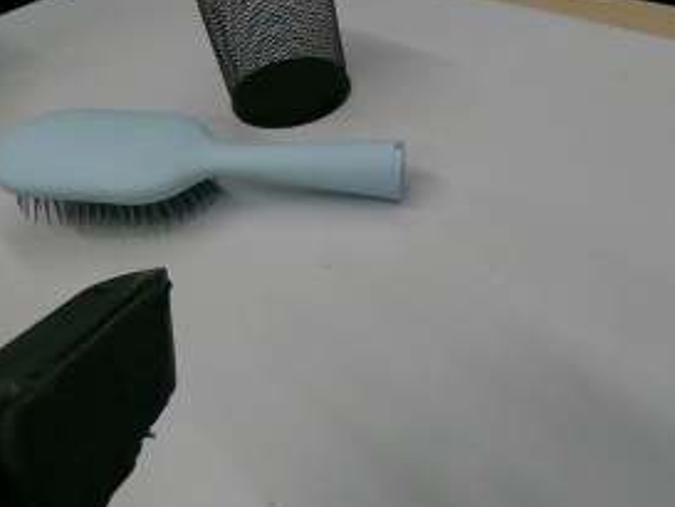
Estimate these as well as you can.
<question>Need depth of point (290, 411) from the camera. Answer in inches.</question>
<answer>8.4</answer>
<question>From where the camera stands, is point (270, 18) or point (372, 8) closer?</question>
<answer>point (270, 18)</answer>
<question>Point (671, 241) closer than 6.2 in to the lens?</question>
<answer>No</answer>
<question>is the camera less than 20 in away from point (673, 166)</question>
<answer>Yes</answer>
<question>quick q: point (433, 399) under 4 in from the cam?</question>
<answer>No</answer>
